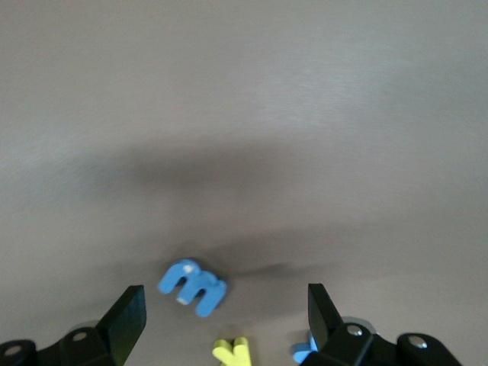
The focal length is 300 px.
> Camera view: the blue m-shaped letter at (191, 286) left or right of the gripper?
left
